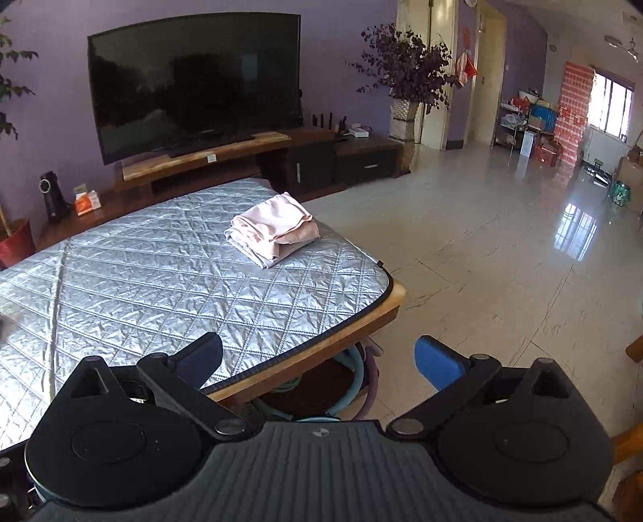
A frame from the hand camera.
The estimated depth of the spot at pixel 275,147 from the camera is 4.7 feet.
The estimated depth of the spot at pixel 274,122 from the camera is 5.1 feet.
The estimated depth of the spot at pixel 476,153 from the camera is 10.0 feet.
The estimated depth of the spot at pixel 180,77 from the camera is 3.5 feet.
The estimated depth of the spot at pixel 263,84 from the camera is 4.4 feet.
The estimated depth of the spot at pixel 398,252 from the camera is 4.5 feet.
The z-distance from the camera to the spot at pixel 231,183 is 3.0 feet.
